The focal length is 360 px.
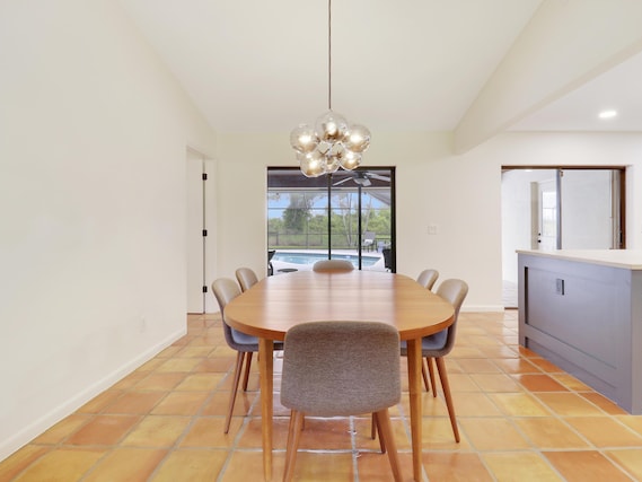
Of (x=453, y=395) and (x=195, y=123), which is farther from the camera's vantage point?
(x=195, y=123)

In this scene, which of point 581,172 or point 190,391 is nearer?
point 190,391

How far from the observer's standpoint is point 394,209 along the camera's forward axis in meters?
4.89

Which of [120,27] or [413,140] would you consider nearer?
[120,27]

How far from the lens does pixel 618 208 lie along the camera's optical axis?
4937mm

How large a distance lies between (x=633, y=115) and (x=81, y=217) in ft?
18.4

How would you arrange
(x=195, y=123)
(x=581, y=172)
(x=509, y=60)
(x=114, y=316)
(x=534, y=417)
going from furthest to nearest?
(x=581, y=172) → (x=195, y=123) → (x=509, y=60) → (x=114, y=316) → (x=534, y=417)

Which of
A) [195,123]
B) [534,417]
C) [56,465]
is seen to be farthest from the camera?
[195,123]

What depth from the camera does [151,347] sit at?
3.17m

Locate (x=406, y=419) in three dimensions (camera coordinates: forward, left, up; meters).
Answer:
(2.12, -0.50, -1.03)

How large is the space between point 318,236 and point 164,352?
279 centimetres

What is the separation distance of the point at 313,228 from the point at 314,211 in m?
0.28

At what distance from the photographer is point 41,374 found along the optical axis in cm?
199

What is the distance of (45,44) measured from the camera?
2038 millimetres

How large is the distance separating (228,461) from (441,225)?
12.8 ft

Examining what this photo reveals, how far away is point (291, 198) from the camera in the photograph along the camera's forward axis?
5732mm

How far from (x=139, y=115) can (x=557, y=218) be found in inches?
219

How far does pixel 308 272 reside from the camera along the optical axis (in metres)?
3.24

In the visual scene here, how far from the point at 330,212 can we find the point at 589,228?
369 centimetres

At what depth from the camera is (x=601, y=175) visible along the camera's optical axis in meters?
5.07

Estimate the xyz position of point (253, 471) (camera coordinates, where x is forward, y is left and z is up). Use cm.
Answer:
(165, 31, -105)

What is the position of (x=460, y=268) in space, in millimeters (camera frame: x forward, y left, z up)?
(4808, -1837, -355)

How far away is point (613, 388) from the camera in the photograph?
2.30 m
